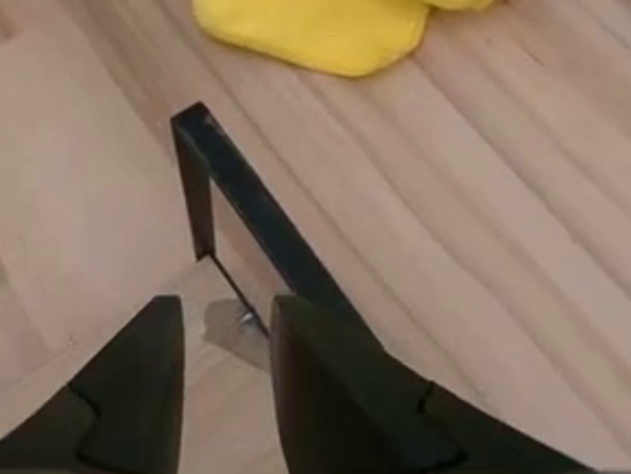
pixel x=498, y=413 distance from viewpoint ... 365 millimetres
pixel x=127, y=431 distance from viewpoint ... 64 millimetres
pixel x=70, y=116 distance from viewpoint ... 403 millimetres
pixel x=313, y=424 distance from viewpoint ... 90 millimetres
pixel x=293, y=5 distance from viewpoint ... 415 millimetres
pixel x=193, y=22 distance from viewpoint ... 426 millimetres
